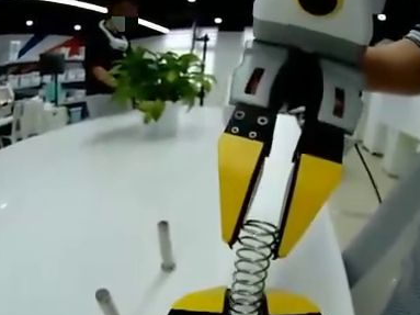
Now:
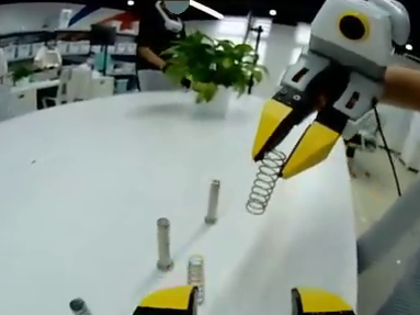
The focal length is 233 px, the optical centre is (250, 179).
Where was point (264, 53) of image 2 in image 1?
[212, 62]
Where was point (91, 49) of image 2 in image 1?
[42, 80]
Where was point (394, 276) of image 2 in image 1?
[391, 285]
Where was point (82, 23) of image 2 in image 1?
[31, 54]
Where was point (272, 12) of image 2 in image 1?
[217, 20]
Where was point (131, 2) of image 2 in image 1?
[77, 27]
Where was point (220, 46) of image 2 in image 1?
[164, 59]
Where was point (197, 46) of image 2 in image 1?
[139, 62]
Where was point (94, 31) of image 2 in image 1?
[43, 60]
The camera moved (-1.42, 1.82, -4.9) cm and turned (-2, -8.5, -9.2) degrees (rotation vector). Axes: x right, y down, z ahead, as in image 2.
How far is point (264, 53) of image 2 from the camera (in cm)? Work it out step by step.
Match in image 1: (212, 62)
Lens distortion: too large to triangulate
Estimated depth: about 423.7 cm
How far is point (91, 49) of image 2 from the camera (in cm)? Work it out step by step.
Match in image 1: (42, 80)
Lens distortion: too large to triangulate
Estimated depth: about 305.9 cm
